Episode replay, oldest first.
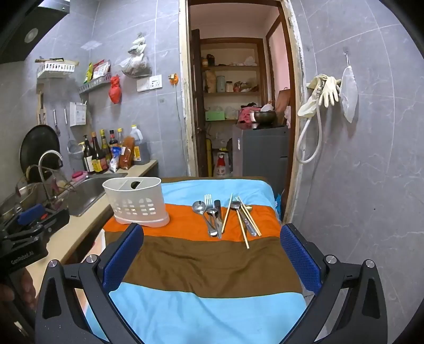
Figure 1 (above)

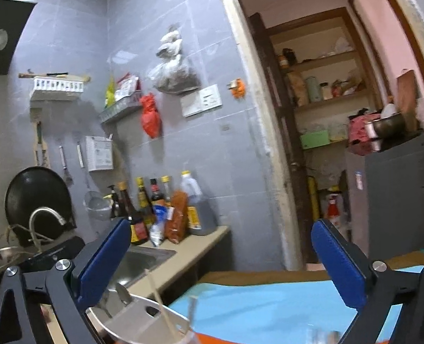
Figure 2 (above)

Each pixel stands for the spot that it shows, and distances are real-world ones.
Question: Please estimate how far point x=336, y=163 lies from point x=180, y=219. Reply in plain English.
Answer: The distance from point x=336, y=163 to point x=180, y=219 is 153.1 centimetres.

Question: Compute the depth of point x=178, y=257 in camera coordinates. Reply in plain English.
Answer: Along the camera's viewing axis, point x=178, y=257 is 65.6 centimetres out.

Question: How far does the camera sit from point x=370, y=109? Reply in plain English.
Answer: The distance between the camera and point x=370, y=109 comes out to 149.4 centimetres.

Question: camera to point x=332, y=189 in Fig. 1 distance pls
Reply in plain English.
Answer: Relative to the camera, point x=332, y=189 in Fig. 1 sits at a depth of 73.3 centimetres.

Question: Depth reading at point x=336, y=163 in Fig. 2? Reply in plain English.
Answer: Looking through the camera, point x=336, y=163 in Fig. 2 is about 168.7 centimetres away.

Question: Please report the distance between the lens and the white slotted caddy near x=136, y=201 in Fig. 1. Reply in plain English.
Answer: The camera is separated from the white slotted caddy near x=136, y=201 in Fig. 1 by 39.0 centimetres.

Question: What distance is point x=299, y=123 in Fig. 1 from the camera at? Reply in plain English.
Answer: Measured from the camera, point x=299, y=123 in Fig. 1 is 88.3 centimetres away.

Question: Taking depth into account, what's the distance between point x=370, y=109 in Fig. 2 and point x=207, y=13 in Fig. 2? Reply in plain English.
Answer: The distance separating point x=370, y=109 in Fig. 2 and point x=207, y=13 in Fig. 2 is roughly 163.1 centimetres.

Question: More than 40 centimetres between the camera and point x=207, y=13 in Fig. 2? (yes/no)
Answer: Yes

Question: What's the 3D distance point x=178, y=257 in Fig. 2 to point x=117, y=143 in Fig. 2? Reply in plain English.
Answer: Taking depth into account, point x=178, y=257 in Fig. 2 and point x=117, y=143 in Fig. 2 are 70.8 centimetres apart.

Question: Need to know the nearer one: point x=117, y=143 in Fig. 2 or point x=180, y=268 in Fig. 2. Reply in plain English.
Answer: Looking at point x=117, y=143 in Fig. 2 and point x=180, y=268 in Fig. 2, what sits nearer the lens is point x=180, y=268 in Fig. 2.

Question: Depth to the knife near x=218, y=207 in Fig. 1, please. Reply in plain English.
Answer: The distance between the camera and the knife near x=218, y=207 in Fig. 1 comes out to 50.9 centimetres.

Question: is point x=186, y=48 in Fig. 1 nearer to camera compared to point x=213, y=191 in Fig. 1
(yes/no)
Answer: No

